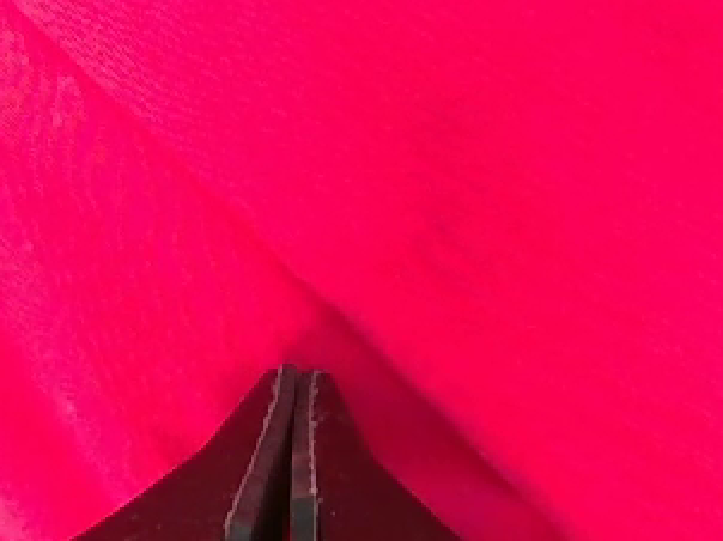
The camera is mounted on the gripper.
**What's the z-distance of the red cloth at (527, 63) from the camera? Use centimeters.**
Depth: 13.1 centimetres.

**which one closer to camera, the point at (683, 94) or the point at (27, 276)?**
That would be the point at (683, 94).

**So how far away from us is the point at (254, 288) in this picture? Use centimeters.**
14.2 centimetres, roughly.

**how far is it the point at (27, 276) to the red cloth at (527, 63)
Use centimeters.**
Estimated: 8.3 centimetres.

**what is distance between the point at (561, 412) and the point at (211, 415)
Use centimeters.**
Straight line: 5.3 centimetres.

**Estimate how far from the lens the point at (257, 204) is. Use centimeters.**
13.9 centimetres from the camera.

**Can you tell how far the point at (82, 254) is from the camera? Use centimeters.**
It's about 14.6 centimetres away.

